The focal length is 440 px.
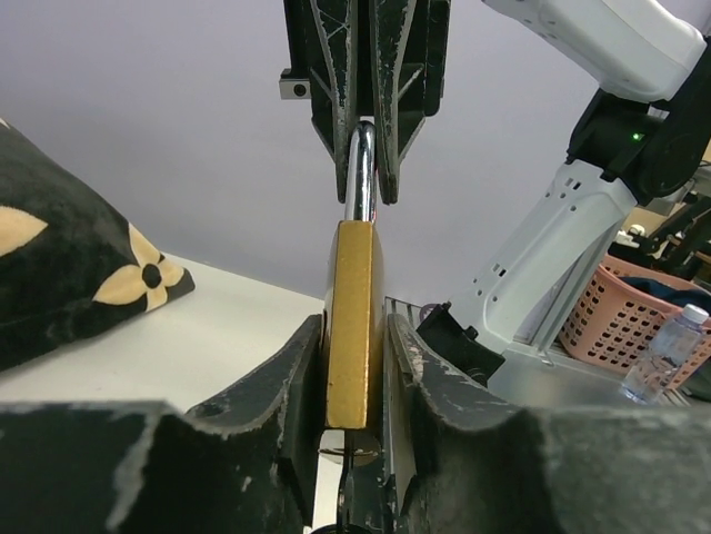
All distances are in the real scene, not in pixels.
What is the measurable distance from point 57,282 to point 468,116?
0.57m

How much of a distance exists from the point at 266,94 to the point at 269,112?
0.090ft

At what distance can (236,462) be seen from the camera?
4.8cm

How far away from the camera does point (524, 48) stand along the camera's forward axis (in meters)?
0.61

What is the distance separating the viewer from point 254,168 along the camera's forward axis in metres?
0.70

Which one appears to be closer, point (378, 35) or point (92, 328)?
point (378, 35)

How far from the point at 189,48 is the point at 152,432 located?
72.1 cm

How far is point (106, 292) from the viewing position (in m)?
0.47

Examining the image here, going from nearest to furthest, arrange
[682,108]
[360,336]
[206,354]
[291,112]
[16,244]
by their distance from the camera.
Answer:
[360,336] < [682,108] < [16,244] < [206,354] < [291,112]

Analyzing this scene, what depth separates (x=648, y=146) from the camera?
355 millimetres

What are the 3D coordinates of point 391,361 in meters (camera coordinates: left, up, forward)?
(-0.008, -0.025, 0.117)

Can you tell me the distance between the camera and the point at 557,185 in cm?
40.8

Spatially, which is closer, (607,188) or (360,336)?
(360,336)

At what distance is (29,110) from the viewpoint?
0.67 metres

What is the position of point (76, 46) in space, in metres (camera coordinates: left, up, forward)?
(0.422, 0.324, 0.631)

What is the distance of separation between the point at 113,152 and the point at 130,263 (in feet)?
0.97

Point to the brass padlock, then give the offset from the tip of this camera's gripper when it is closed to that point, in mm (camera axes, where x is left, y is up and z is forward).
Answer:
(353, 323), offset (0, 6, -46)

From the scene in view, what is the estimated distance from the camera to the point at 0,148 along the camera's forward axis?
41.5 centimetres
